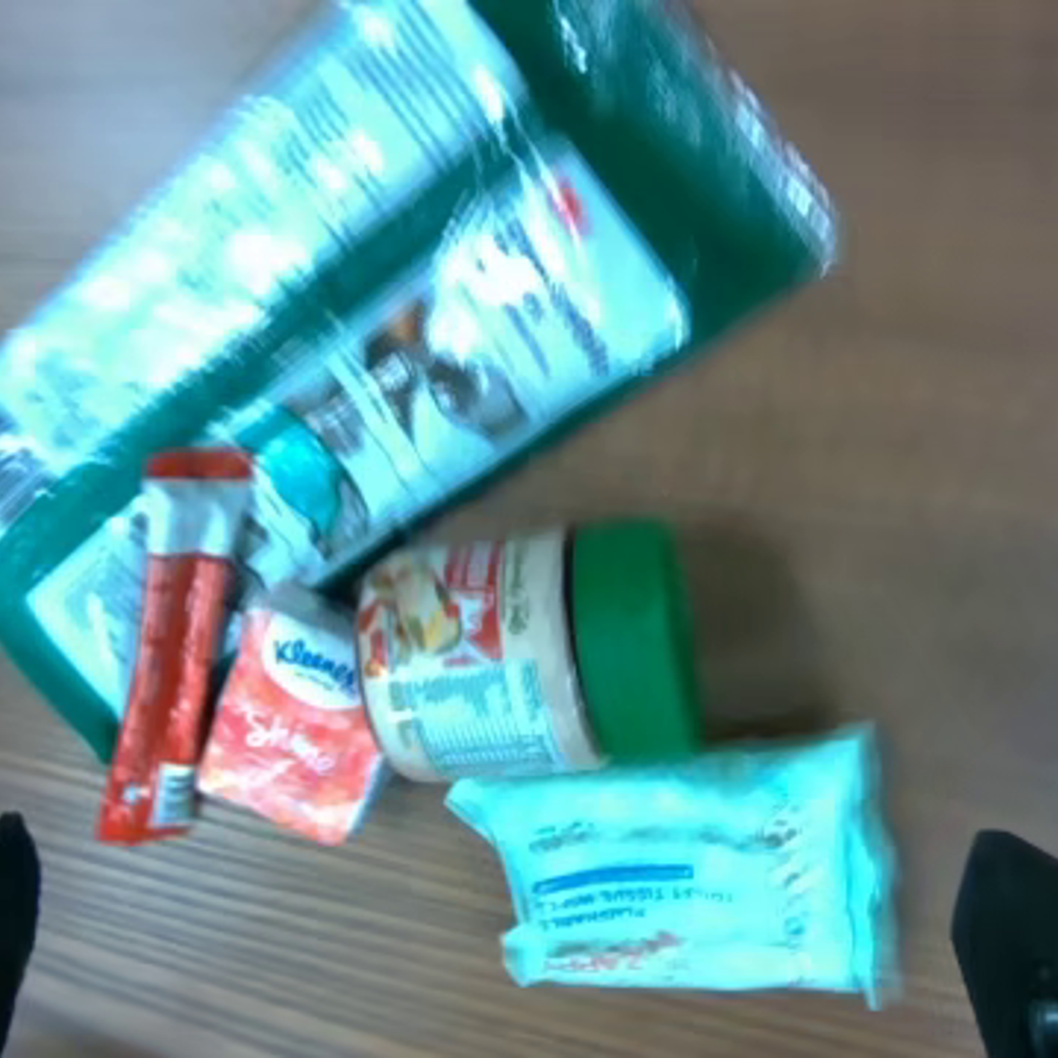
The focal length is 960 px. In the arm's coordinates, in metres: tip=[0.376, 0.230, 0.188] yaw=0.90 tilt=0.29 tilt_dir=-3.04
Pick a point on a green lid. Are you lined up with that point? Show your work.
Green lid: pixel (633, 642)
Spot straight below the gripper: (626, 533)
Offset right in the picture ≈ 0.004 m
Offset up in the picture ≈ -0.024 m
Picture right, in the arm's axes = (cos(yaw), sin(yaw)) = (cos(0.90), sin(0.90)) = (0.622, 0.783)
Picture up, in the arm's axes = (-sin(yaw), cos(yaw)) = (-0.783, 0.622)
Move = offset right · picture right + offset up · picture up = 0.004 · (0.622, 0.783) + (-0.024) · (-0.783, 0.622) = (0.021, -0.012) m
New position = tip + move = (0.376, 0.230) + (0.021, -0.012) = (0.397, 0.218) m
Distance to move = √(0.021² + (-0.012)²) = 0.024 m
Lined up (within 0.02 m)? 0.024 ≥ 0.02, so no
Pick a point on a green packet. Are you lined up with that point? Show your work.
Green packet: pixel (495, 201)
Spot straight below the gripper: (626, 533)
Offset right in the picture ≈ -0.044 m
Offset up in the picture ≈ 0.085 m
Picture right, in the arm's axes = (cos(yaw), sin(yaw)) = (cos(0.90), sin(0.90)) = (0.622, 0.783)
Picture up, in the arm's axes = (-sin(yaw), cos(yaw)) = (-0.783, 0.622)
Move = offset right · picture right + offset up · picture up = -0.044 · (0.622, 0.783) + 0.085 · (-0.783, 0.622) = (-0.094, 0.018) m
New position = tip + move = (0.376, 0.230) + (-0.094, 0.018) = (0.282, 0.248) m
Distance to move = √((-0.094)² + 0.018²) = 0.096 m
Lined up (within 0.02 m)? 0.096 ≥ 0.02, so no
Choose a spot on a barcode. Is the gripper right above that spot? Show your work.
Barcode: pixel (7, 471)
Spot straight below the gripper: (626, 533)
Offset right in the picture ≈ -0.213 m
Offset up in the picture ≈ 0.001 m
Picture right, in the arm's axes = (cos(yaw), sin(yaw)) = (cos(0.90), sin(0.90)) = (0.622, 0.783)
Picture up, in the arm's axes = (-sin(yaw), cos(yaw)) = (-0.783, 0.622)
Move = offset right · picture right + offset up · picture up = -0.213 · (0.622, 0.783) + 0.001 · (-0.783, 0.622) = (-0.133, -0.166) m
New position = tip + move = (0.376, 0.230) + (-0.133, -0.166) = (0.243, 0.064) m
Distance to move = √((-0.133)² + (-0.166)²) = 0.213 m
Lined up (within 0.02 m)? 0.213 ≥ 0.02, so no
